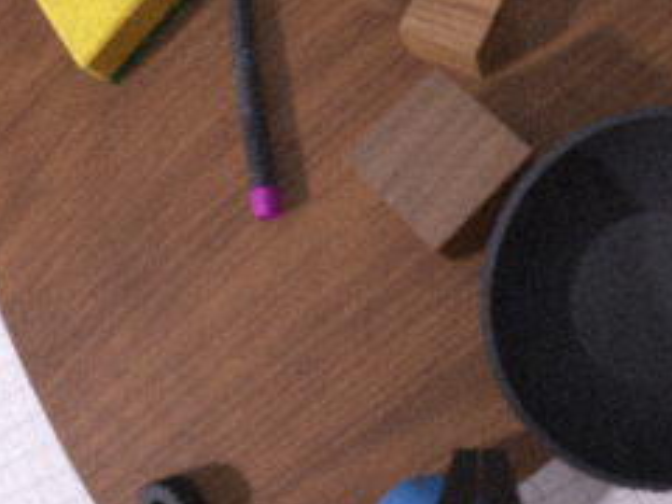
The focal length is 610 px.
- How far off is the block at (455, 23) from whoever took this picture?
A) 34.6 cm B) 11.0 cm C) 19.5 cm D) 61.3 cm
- C
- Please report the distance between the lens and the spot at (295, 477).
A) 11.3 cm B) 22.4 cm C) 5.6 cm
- B
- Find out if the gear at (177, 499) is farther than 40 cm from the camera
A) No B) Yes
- A
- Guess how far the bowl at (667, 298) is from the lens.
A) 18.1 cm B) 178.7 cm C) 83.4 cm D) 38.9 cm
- A
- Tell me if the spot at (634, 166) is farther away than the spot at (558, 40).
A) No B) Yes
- A
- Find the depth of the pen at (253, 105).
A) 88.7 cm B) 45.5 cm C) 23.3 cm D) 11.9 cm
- C
